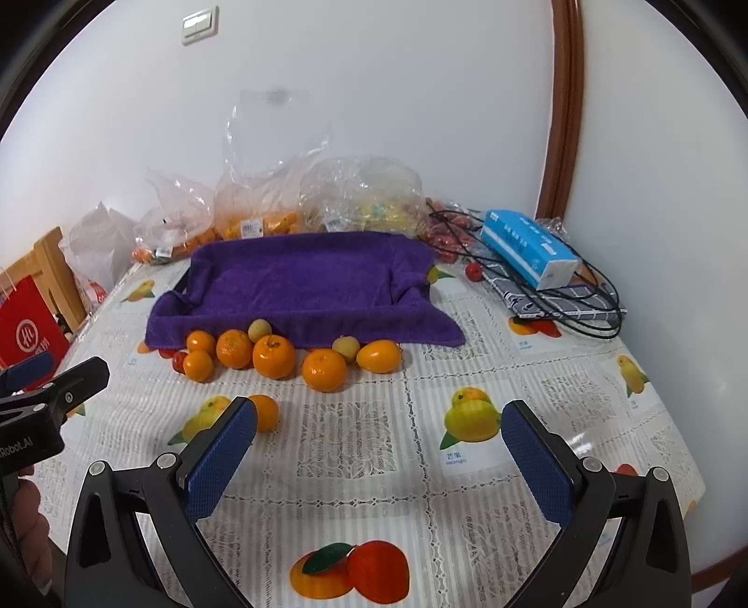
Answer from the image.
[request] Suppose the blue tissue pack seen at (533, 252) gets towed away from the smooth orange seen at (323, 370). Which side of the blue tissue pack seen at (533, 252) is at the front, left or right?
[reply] right
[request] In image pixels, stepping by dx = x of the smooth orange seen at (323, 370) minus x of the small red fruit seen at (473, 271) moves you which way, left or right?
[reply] left
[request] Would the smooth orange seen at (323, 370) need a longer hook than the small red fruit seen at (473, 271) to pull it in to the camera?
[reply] no
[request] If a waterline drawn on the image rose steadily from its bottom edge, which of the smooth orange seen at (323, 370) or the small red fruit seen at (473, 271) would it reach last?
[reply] the small red fruit
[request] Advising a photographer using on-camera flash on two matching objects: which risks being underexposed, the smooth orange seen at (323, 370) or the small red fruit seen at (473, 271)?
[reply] the small red fruit
